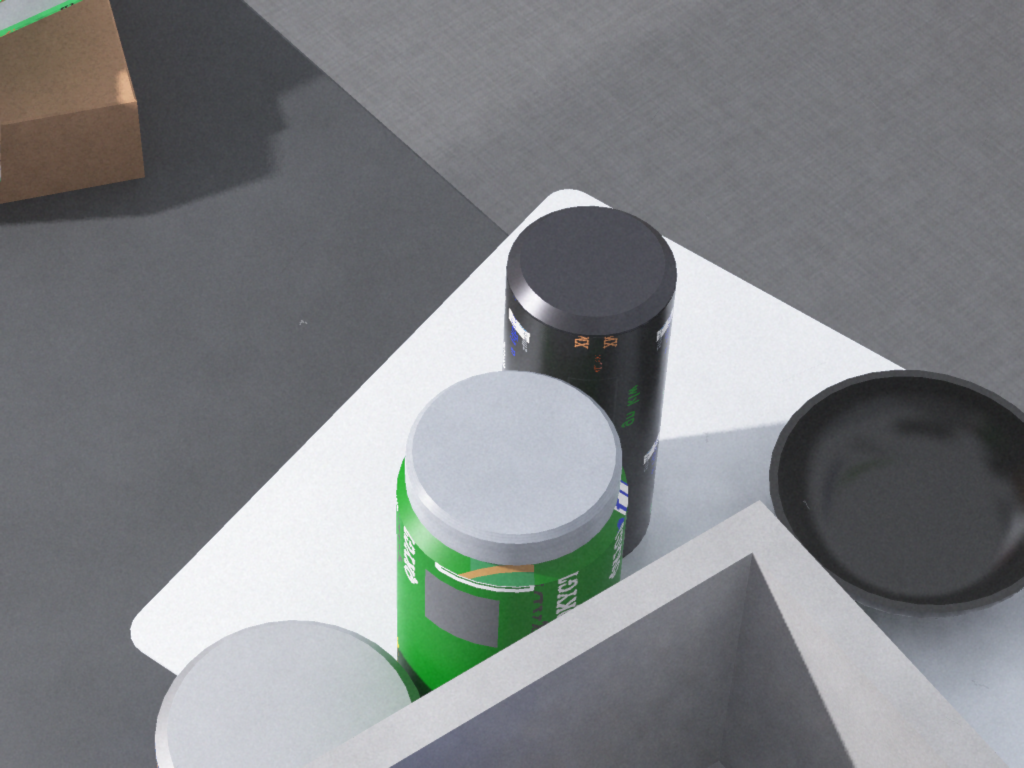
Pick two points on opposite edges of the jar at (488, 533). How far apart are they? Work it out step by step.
Actual size ≈ 6.9 cm
Edges: (396, 533), (624, 533)
Size in pixels = 624 − 396 = 228 px
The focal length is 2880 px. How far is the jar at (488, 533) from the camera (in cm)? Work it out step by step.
Distance = focal length × actual size / size in pixels = 2880 × 6.9 / 228 = 87.2 cm
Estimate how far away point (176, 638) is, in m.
0.960
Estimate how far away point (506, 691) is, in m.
0.809
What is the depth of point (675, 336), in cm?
104.7
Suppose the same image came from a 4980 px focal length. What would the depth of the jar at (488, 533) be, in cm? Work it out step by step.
Distance = focal length × actual size / size in pixels = 4980 × 6.9 / 228 = 150.7 cm
